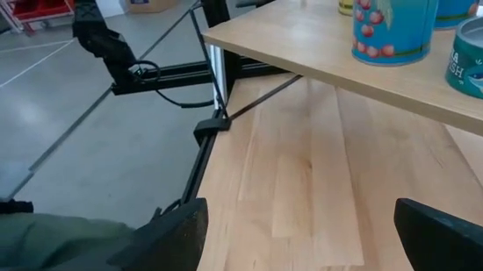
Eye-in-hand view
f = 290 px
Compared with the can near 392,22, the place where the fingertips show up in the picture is lower.
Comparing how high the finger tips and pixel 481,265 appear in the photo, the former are higher.
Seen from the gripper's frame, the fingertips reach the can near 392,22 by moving 7.7 centimetres to the right, 7.8 centimetres up and 14.6 centimetres forward.
